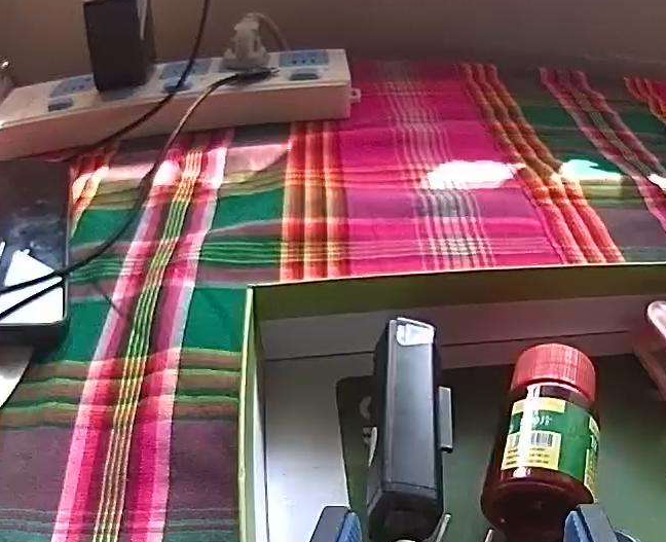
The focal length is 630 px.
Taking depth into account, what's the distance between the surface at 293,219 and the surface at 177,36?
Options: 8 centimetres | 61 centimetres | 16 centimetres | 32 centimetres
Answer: 32 centimetres
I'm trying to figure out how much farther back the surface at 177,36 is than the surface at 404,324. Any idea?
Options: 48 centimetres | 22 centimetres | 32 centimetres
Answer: 32 centimetres
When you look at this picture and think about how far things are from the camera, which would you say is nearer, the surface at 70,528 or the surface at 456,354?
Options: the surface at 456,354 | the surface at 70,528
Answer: the surface at 70,528
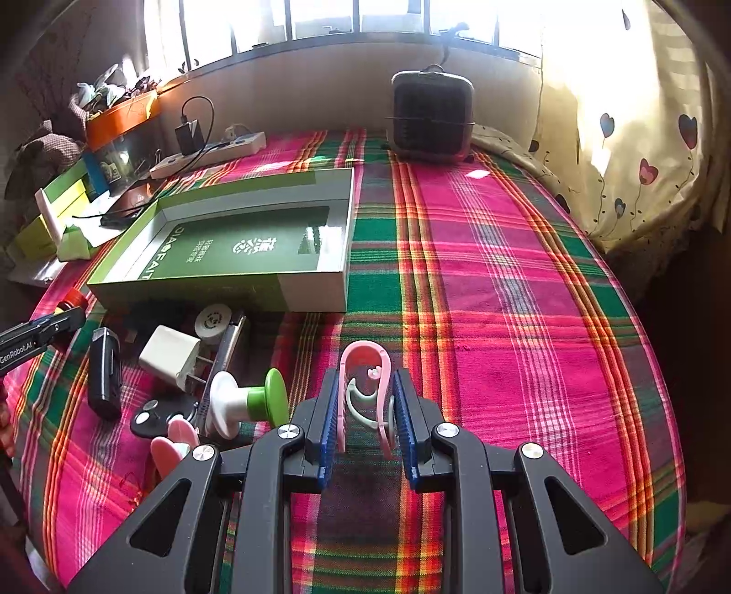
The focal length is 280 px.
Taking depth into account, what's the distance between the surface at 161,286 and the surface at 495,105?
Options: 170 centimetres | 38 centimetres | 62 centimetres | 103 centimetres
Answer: 62 centimetres
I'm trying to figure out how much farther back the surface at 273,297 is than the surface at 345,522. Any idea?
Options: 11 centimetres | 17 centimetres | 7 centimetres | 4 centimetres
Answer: 7 centimetres
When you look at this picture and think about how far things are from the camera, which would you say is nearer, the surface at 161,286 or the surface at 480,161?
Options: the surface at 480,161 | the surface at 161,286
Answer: the surface at 161,286
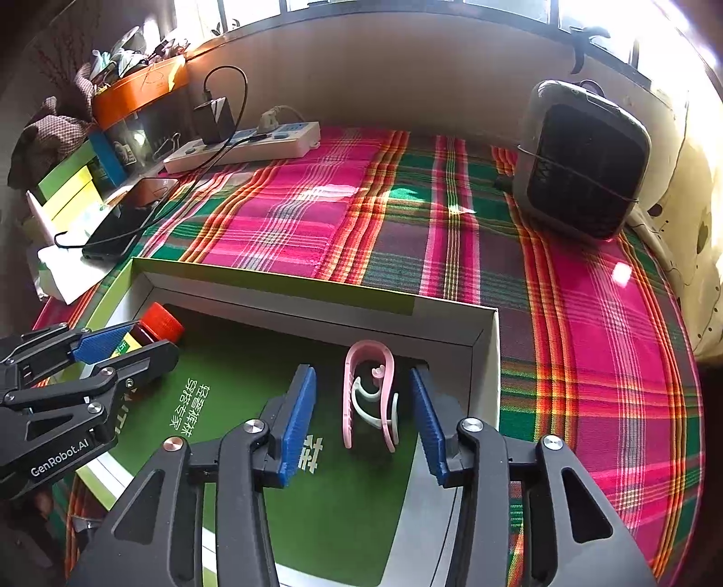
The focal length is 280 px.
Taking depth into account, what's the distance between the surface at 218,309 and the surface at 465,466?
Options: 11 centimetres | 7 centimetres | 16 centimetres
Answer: 16 centimetres
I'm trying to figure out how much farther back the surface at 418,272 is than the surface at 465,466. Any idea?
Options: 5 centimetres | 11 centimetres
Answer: 11 centimetres
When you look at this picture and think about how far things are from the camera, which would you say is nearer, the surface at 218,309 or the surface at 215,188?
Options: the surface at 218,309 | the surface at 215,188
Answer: the surface at 218,309
